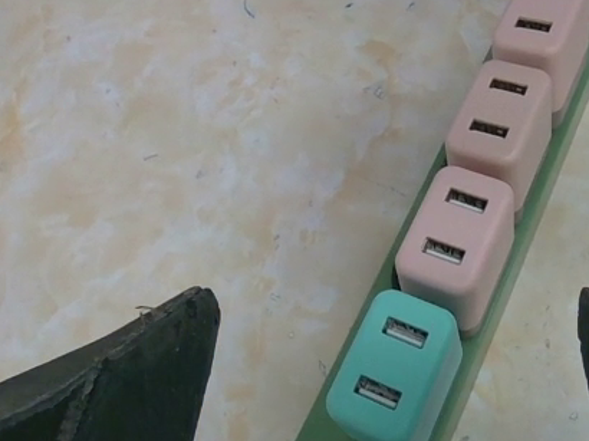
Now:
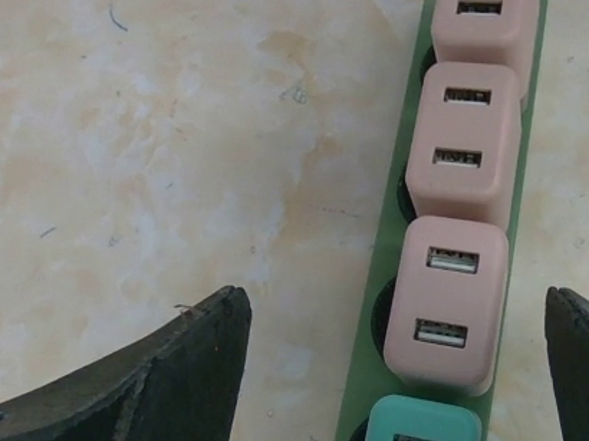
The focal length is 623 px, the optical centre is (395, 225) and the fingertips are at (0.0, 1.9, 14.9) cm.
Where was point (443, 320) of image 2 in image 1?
[447, 242]
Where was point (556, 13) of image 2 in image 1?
out of view
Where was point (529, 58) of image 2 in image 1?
[571, 81]
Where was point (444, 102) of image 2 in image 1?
[489, 89]
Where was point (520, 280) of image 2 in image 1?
[529, 274]
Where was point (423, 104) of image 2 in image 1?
[472, 87]
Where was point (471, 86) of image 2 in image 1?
[513, 81]
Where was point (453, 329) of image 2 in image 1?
[454, 252]
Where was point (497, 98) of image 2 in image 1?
[532, 92]
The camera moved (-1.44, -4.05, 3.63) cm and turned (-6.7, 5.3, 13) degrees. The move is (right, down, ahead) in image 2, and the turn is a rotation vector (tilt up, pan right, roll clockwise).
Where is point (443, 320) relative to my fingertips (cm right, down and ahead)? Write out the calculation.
Same point in image 1: (447, 242)
Lens distortion: small
Corrected for the turn = (447, 242) rotated by (6.7, -5.3, -13) degrees = (384, 164)
Parallax in y = 164 - 320 = -156 px
Pixels from centre = 164 - 225 = -61 px
Depth = (focal length × move down - pixels from centre × move ahead) / parallax = (623 × (-4.05) - (-61) × 3.63) / (-156) = (-2523.15 - (-221.43)) / (-156) = -2301.72 / (-156) = 14.8 cm
Right of the camera = (x - centre x) × depth / focal length = (443 - 395) × 14.8 / 623 = 1.1 cm
Down from the camera = (y - centre y) × depth / focal length = (320 - 225) × 14.8 / 623 = 2.3 cm
From the fingertips = (right, down, depth) - fingertips = (1.1, 2.3, 14.8) - (0.0, 1.9, 14.9) = (1.1, 0.4, -0.1) cm
If I closed now, would that point be between the fingertips? yes
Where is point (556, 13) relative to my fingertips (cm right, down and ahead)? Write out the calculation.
Same point in image 1: out of view, so can't triangulate
Depth by eye ≈ 25.5 cm
Right of the camera = (x - centre x) × depth / focal length = (556 - 395) × 25.5 / 623 = 6.6 cm
Down from the camera = (y - centre y) × depth / focal length = (13 - 225) × 25.5 / 623 = -8.7 cm
From the fingertips = (right, down, depth) - fingertips = (6.6, -8.7, 25.5) - (0.0, 1.9, 14.9) = (6.6, -10.6, 10.6) cm
If I closed now, would that point be between the fingertips? no
